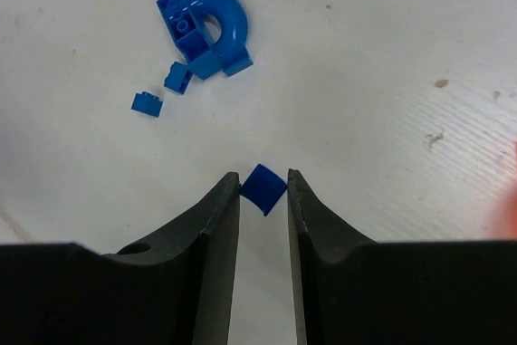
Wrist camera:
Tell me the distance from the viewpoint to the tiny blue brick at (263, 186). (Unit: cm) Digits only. 16.0
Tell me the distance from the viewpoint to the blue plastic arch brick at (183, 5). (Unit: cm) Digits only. 19.4
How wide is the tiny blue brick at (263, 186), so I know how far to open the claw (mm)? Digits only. 16
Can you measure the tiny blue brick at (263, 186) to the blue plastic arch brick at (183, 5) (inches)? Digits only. 4.3
